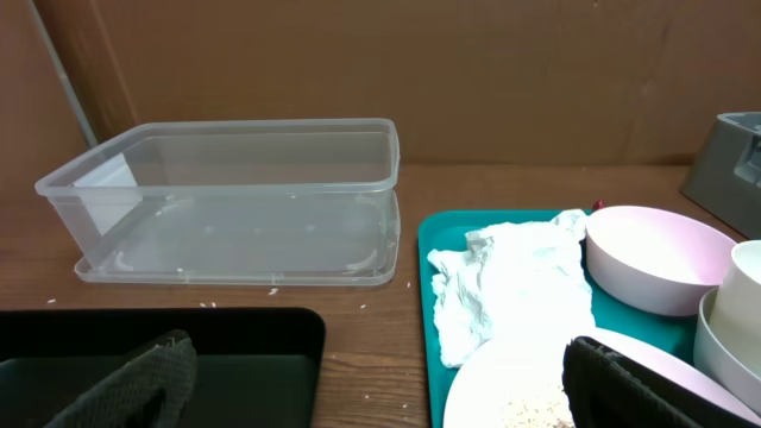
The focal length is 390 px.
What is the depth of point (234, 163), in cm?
49.9
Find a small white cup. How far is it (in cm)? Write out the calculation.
Position in the image: (735, 315)
Edges: (734, 246), (734, 357)
Apparent size = 357 − 246 = 111 px
Physical size ≈ 7.0 cm
Depth = focal length × physical size ÷ apparent size = 390 × 7.0 ÷ 111 = 24.6 cm
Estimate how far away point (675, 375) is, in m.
0.254
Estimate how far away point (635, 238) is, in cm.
36.7
